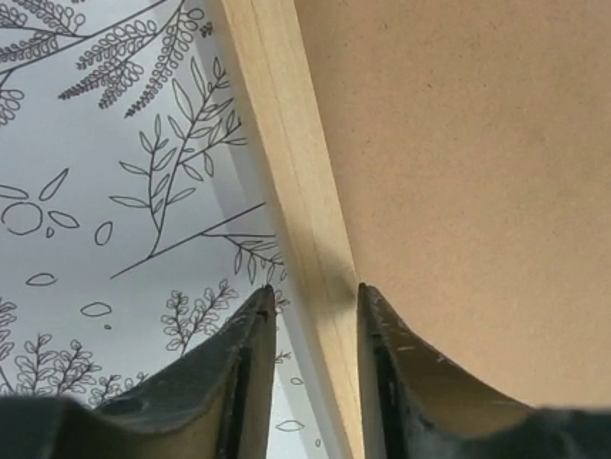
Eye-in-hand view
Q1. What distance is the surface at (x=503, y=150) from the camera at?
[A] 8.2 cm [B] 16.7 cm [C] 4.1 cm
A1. B

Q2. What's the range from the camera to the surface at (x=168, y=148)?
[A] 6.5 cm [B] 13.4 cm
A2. B

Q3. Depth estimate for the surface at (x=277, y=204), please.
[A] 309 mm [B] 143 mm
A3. B

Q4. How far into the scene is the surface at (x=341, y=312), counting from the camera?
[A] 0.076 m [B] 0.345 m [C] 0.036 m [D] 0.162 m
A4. D

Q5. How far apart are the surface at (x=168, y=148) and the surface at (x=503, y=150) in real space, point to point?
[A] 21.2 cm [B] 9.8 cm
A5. B

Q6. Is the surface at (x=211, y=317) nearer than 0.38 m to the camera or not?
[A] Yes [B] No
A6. A

